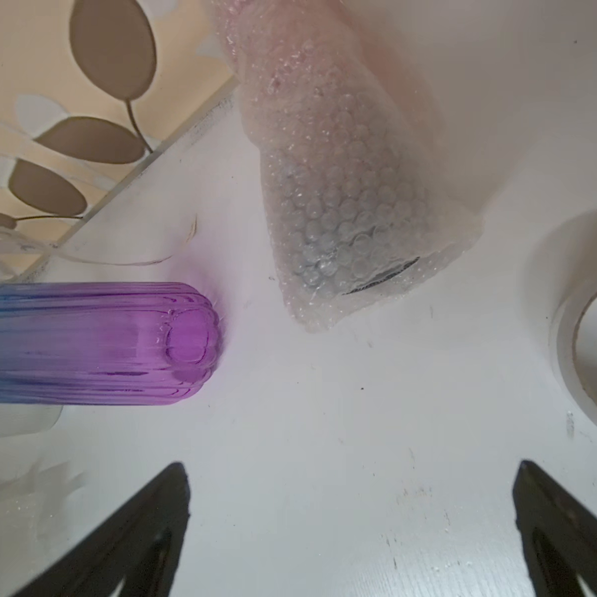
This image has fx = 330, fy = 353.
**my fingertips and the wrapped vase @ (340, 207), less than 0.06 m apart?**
No

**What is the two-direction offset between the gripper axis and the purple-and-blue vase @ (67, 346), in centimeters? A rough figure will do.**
18 to the left, then 4 down

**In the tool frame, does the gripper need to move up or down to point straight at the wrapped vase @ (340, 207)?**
up

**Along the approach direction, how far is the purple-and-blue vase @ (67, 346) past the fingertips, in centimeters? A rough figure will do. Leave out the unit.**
11

